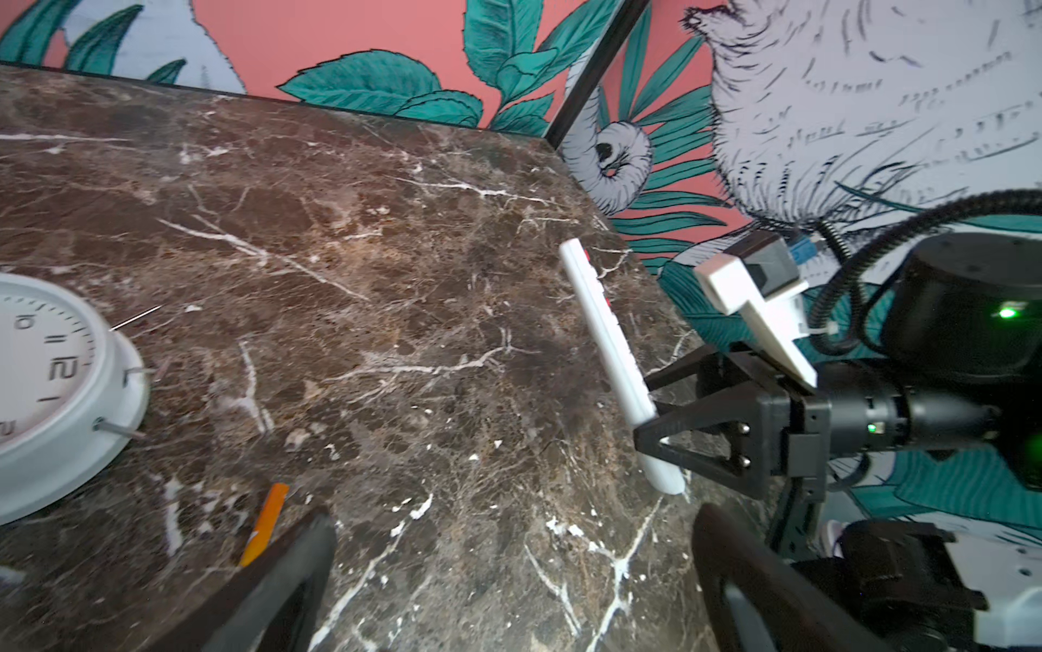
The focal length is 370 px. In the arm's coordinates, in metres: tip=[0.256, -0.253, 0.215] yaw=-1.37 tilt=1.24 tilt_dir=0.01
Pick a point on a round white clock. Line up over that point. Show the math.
Round white clock: at (88, 397)
Going straight down, the gripper lands at: (349, 608)
Offset right in the picture ≈ -0.155 m
Offset up in the picture ≈ 0.069 m
Picture right, in the arm's axes = (cos(yaw), sin(yaw)) = (cos(-1.37), sin(-1.37)) = (0.199, -0.980)
Picture up, in the arm's axes = (-sin(yaw), cos(yaw)) = (0.980, 0.199)
Move = offset right * picture right + offset up * picture up = -0.155 * (0.199, -0.980) + 0.069 * (0.980, 0.199) = (0.037, 0.166) m
New position = tip + move = (0.256, -0.253) + (0.037, 0.166) = (0.293, -0.087) m
Length of the move = sqrt(0.037^2 + 0.166^2) = 0.170 m
Lined up before moving (within 0.02 m)? 0.170 >= 0.02, so no
